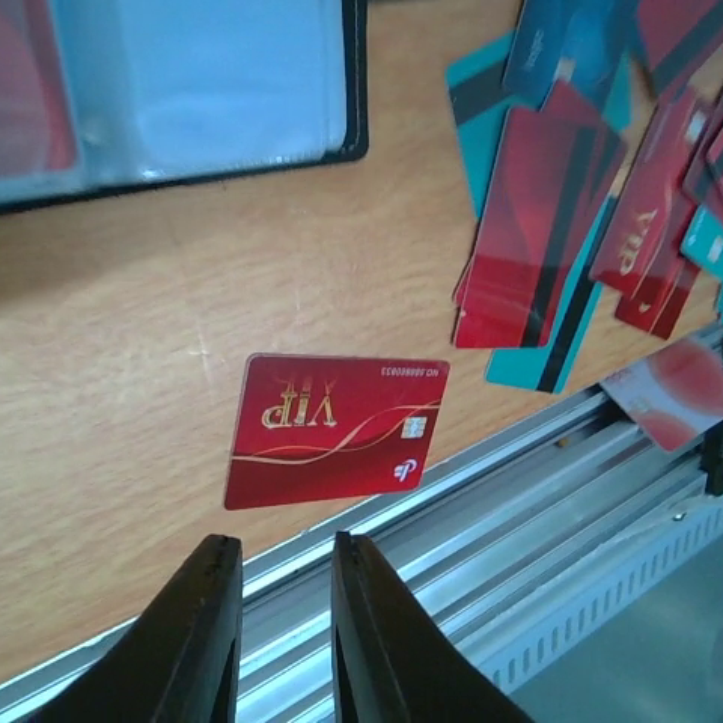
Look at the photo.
Input: Left or right: which way does the red VIP card near column 651, row 199 travel to reach the red credit card near column 333, row 428 in this shot?
Output: Left
Input: On the screen, to get to the red credit card near column 333, row 428, which vertical direction does the red VIP card near column 651, row 199 need to take?
Output: Down
